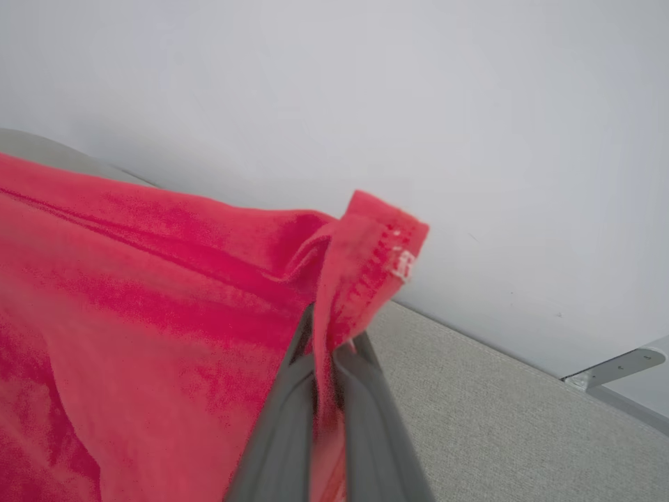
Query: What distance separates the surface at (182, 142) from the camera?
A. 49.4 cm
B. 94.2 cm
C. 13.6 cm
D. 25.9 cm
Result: A.
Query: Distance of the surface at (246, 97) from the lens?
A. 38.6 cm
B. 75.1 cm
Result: A.
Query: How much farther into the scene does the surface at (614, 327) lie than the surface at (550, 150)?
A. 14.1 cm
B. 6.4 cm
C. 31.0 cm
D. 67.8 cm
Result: A.
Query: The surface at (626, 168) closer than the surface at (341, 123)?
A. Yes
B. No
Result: A.
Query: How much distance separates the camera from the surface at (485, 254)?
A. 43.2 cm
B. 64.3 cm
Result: A.
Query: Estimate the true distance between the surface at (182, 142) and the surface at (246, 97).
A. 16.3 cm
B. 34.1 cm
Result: A.
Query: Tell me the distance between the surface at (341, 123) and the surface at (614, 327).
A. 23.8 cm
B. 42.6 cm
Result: B.
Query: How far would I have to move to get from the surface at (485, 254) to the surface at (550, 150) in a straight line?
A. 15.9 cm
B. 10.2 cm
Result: A.
